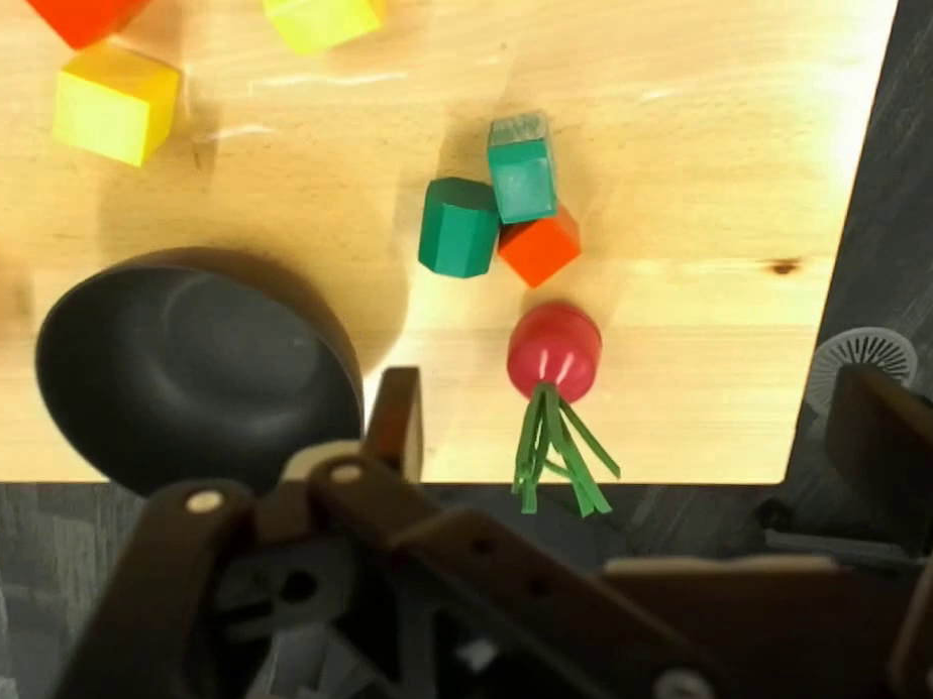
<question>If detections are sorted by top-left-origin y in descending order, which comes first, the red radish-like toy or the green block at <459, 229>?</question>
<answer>the red radish-like toy</answer>
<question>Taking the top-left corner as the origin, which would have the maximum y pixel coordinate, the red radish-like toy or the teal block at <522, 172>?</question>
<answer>the red radish-like toy</answer>
